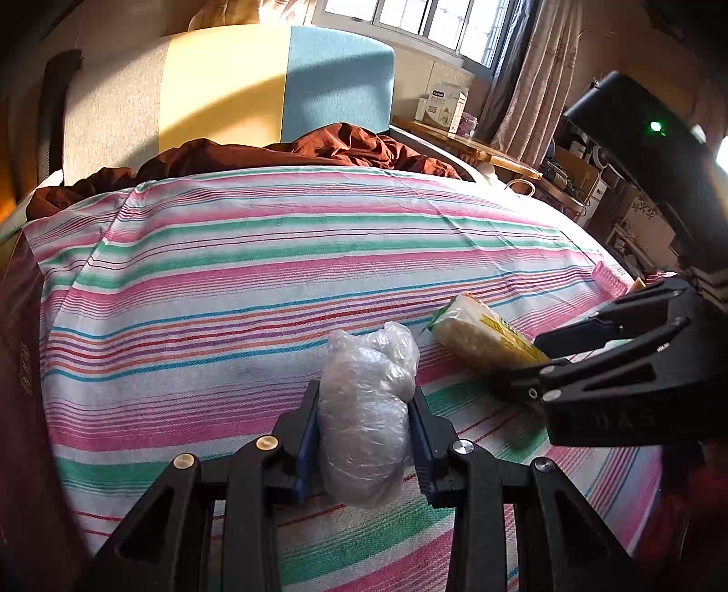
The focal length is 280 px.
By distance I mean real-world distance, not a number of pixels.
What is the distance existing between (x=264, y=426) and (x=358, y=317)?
8.3cm

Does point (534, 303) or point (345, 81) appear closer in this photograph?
point (534, 303)

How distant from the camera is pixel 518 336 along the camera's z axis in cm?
14.1

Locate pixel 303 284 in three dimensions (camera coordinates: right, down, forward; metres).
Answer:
(-0.037, -0.021, 0.172)

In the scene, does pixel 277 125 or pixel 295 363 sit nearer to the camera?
pixel 295 363

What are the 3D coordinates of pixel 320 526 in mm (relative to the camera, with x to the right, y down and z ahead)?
(-15, 77, 81)

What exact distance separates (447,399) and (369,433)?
0.064 metres

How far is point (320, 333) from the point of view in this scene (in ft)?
0.486

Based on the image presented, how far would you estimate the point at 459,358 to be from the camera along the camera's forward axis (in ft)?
0.510

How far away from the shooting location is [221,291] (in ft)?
0.496

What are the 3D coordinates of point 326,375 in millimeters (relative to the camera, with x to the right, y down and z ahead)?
(-13, 21, 103)

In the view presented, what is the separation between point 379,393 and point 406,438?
0.061 feet

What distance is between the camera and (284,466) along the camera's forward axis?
6.9cm

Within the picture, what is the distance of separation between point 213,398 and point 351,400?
2.52 inches

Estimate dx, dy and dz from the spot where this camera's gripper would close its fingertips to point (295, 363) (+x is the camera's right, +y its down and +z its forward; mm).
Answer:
(-32, -13, 1)

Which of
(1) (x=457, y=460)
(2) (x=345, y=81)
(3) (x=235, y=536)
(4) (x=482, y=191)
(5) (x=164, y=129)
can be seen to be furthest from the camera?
(2) (x=345, y=81)

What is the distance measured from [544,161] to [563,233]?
4.646 ft

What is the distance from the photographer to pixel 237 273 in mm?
165

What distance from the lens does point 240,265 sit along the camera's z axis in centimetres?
17.1

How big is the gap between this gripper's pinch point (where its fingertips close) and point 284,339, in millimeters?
47

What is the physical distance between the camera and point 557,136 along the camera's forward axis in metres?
1.461

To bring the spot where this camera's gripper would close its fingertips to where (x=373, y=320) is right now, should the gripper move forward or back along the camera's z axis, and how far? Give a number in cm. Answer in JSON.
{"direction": "forward", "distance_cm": 3.3}

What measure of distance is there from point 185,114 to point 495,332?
89.5 centimetres

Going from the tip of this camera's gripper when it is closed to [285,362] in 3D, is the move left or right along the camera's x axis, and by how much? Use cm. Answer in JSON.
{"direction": "left", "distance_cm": 3.7}

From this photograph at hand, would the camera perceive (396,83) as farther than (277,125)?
Yes

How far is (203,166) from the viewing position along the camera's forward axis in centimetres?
27.9

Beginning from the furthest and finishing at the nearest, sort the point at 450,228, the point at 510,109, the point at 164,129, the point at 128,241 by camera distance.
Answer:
1. the point at 510,109
2. the point at 164,129
3. the point at 450,228
4. the point at 128,241
